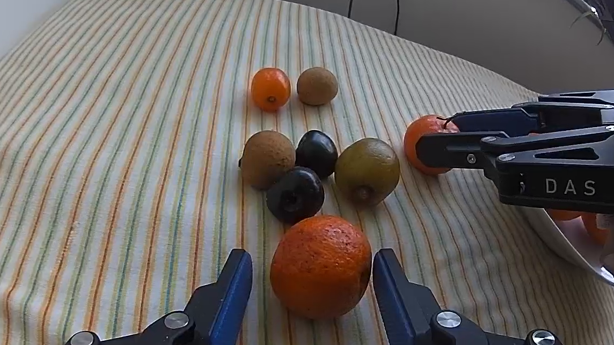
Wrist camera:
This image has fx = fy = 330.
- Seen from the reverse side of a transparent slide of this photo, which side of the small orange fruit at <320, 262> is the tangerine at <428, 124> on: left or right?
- Left.
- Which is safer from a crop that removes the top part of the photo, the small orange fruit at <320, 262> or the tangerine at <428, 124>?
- The small orange fruit.
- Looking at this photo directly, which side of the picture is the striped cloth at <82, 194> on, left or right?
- Left.
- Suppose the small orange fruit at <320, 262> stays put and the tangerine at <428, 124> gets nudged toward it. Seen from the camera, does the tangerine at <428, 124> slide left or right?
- Left.
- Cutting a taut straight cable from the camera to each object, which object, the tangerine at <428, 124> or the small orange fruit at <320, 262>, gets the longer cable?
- The tangerine.
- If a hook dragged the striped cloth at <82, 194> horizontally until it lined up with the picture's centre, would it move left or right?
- Right.
